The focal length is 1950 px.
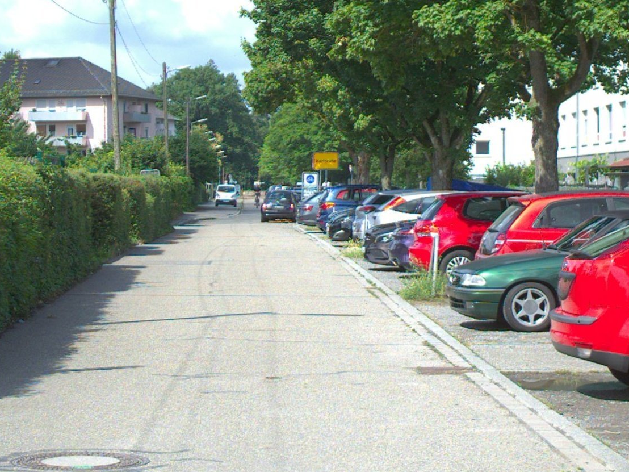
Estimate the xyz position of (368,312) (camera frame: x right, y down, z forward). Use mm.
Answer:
(682, 951, 24476)

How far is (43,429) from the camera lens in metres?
12.5

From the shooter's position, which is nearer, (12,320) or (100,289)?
(12,320)

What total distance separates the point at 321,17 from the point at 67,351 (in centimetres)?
2218

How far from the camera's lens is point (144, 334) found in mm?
20677

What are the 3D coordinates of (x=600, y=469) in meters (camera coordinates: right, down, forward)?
(1.61, 1.30, 11.00)

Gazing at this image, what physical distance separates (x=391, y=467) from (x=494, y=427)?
204 cm

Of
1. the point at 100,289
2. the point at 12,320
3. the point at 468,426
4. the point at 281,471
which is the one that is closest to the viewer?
the point at 281,471

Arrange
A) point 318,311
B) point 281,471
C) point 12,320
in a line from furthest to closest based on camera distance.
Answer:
point 318,311 → point 12,320 → point 281,471

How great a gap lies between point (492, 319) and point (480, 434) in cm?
907

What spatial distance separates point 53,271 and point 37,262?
8.76 ft

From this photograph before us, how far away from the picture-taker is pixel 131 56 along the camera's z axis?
56852 millimetres

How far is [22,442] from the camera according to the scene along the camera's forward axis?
38.9 ft

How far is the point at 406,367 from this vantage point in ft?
56.7

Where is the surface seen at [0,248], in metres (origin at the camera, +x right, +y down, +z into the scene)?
(-3.17, 0.13, 19.52)

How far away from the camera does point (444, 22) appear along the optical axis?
81.0 feet

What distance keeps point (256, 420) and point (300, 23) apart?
29.9 m

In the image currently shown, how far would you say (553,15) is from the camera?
2667cm

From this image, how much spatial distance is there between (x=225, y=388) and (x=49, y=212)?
397 inches

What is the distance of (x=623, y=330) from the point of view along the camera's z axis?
14192 mm

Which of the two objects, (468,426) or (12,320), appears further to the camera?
(12,320)

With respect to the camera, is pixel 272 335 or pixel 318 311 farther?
pixel 318 311

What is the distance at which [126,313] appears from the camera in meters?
23.5
